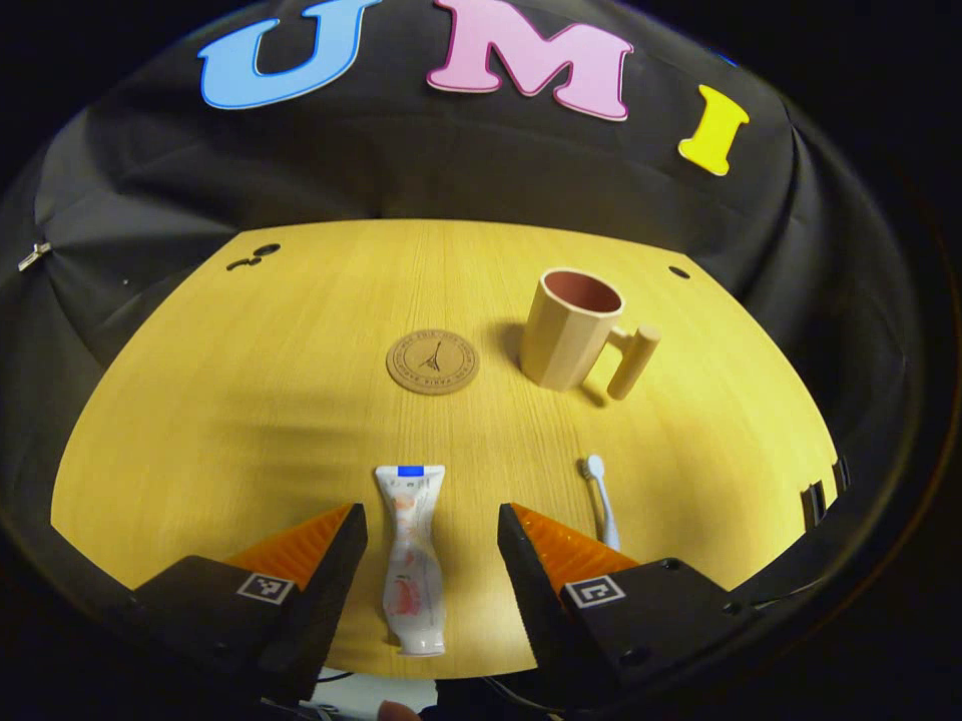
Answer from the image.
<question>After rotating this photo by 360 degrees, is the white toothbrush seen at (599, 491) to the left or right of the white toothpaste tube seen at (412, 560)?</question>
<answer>right</answer>
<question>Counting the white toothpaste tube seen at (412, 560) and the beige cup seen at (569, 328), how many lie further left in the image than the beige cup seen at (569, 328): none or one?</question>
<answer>one</answer>
